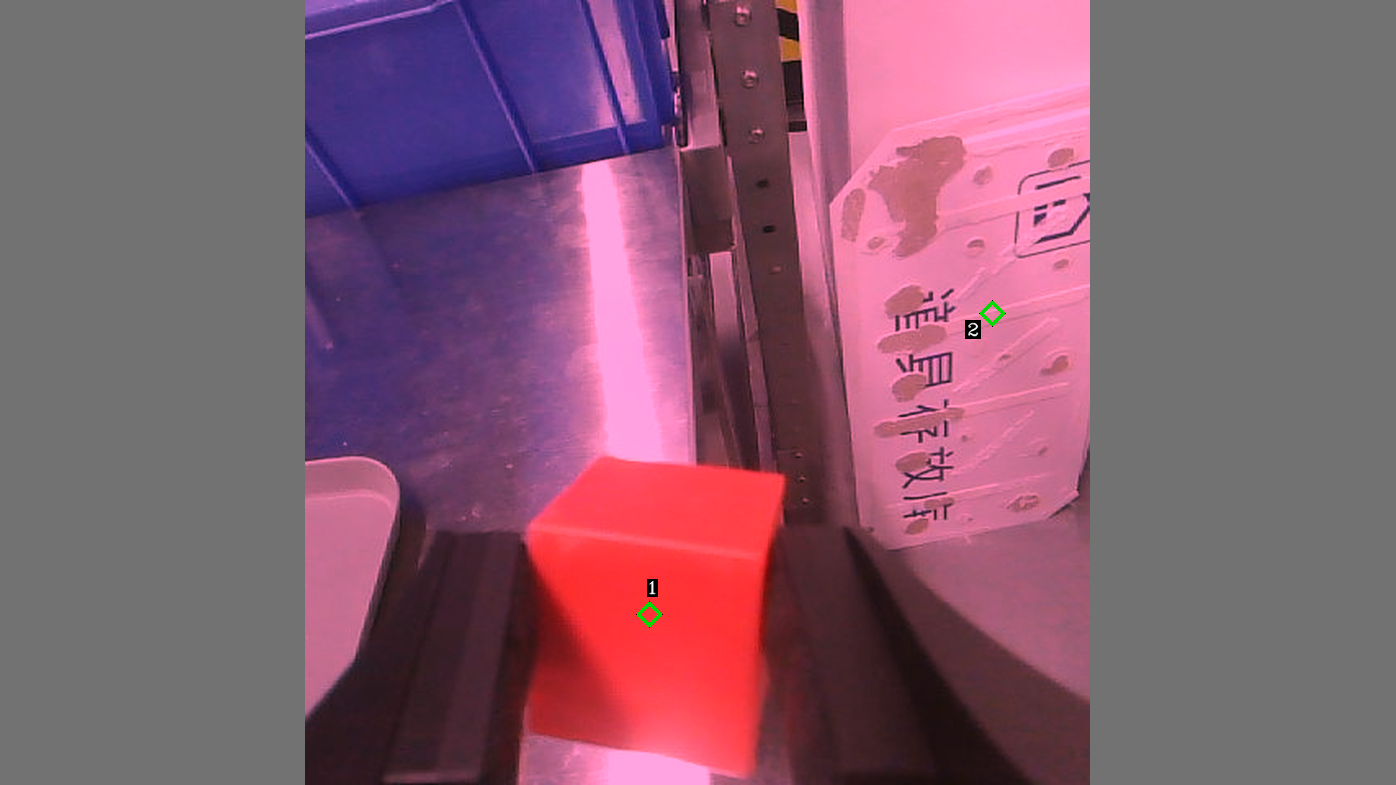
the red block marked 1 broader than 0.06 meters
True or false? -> false
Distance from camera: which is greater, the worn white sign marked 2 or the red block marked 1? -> the worn white sign
